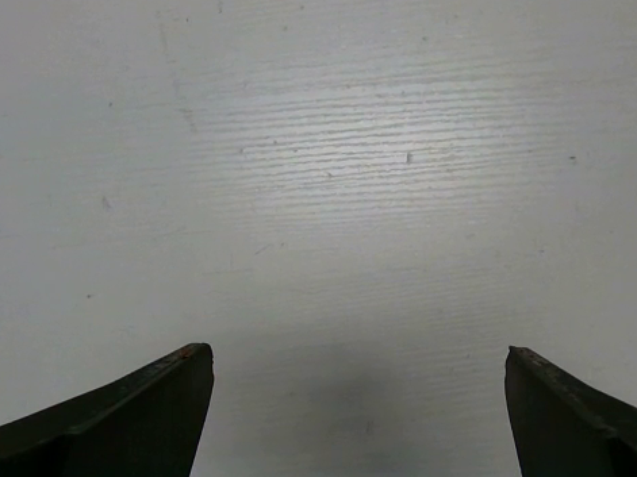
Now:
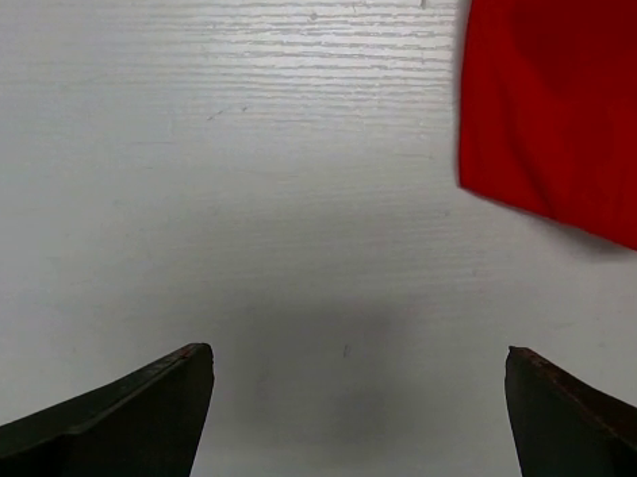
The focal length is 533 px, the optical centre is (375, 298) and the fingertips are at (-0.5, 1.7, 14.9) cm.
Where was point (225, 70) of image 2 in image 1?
[267, 218]
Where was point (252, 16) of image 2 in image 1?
[286, 180]
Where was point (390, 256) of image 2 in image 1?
[397, 346]
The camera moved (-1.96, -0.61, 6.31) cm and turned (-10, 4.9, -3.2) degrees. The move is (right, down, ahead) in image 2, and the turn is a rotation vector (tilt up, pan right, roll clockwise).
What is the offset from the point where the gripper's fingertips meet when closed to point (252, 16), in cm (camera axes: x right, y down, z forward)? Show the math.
In image 1: (286, 180)
Lens distortion: too large to triangulate
Depth by eye: about 20.5 cm
Right of the camera: about -4.8 cm
Down from the camera: about -11.0 cm
Offset = (right, down, depth) - fingertips = (-4.8, -11.0, 20.5) - (-0.5, 1.7, 14.9) = (-4.3, -12.7, 5.6) cm
Is that point where the fingertips would close? no
